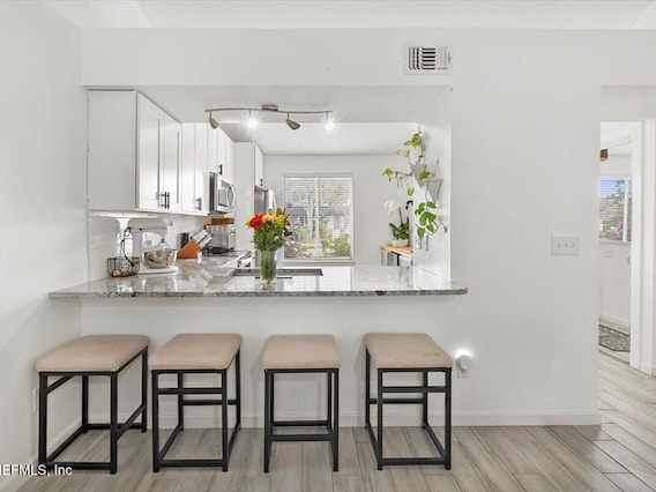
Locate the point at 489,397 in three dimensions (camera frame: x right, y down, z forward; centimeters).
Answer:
(99, 94, 267)

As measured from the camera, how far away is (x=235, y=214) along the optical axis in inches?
216

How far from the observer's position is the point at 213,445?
7.86 ft

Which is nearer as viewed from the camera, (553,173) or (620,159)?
(553,173)

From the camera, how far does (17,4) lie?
195 centimetres

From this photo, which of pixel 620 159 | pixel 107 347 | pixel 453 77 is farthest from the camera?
pixel 620 159

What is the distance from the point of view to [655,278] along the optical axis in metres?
3.65

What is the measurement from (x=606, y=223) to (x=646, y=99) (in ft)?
10.6

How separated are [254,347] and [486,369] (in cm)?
144

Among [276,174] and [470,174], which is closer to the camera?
[470,174]

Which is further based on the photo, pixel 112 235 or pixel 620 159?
pixel 620 159

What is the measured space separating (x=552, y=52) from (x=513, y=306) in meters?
1.55

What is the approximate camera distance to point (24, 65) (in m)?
2.02

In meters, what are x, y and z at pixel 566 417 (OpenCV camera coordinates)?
(1.46, 1.05, 2.67)

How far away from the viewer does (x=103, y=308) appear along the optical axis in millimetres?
2554

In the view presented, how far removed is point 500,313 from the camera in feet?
8.75

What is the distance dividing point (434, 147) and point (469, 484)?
6.53 ft

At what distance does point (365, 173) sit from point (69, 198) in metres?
4.98

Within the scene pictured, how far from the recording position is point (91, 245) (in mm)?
2670

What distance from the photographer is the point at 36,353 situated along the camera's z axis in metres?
2.13

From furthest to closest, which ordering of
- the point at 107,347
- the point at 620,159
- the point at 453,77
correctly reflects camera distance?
the point at 620,159 > the point at 453,77 > the point at 107,347

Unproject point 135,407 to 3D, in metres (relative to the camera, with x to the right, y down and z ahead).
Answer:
(-1.18, 0.99, 2.57)

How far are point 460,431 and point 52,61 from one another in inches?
122
